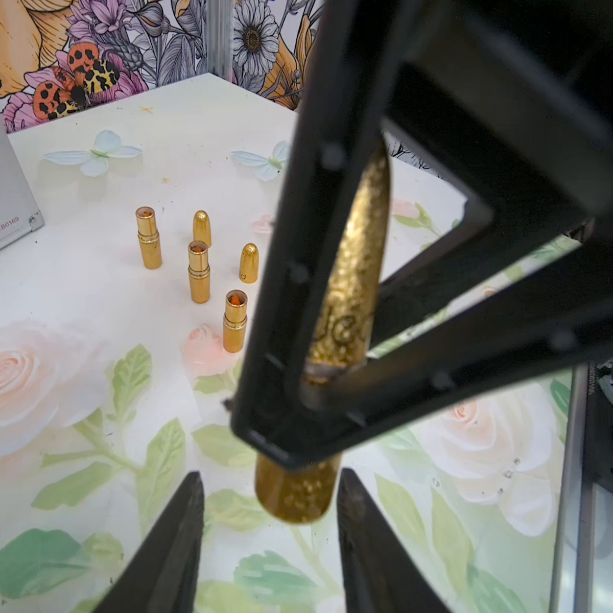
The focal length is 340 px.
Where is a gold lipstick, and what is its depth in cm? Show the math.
Position in the image: (149, 239)
Endpoints: (142, 206), (154, 268)
Apparent size = sqrt((154 - 142)**2 + (268 - 206)**2) = 63 px
True size ~ 6.0 cm
Depth = focal length * true size / apparent size = 340 * 6.0 / 63 = 32.4 cm
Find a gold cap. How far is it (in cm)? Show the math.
Position in the image: (251, 256)
Endpoints: (247, 283), (251, 243)
Apparent size = sqrt((251 - 247)**2 + (283 - 243)**2) = 40 px
True size ~ 4.0 cm
Depth = focal length * true size / apparent size = 340 * 4.0 / 40 = 34.0 cm
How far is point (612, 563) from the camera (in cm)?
23.8
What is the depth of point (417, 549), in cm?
22.8
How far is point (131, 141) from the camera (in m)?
0.505
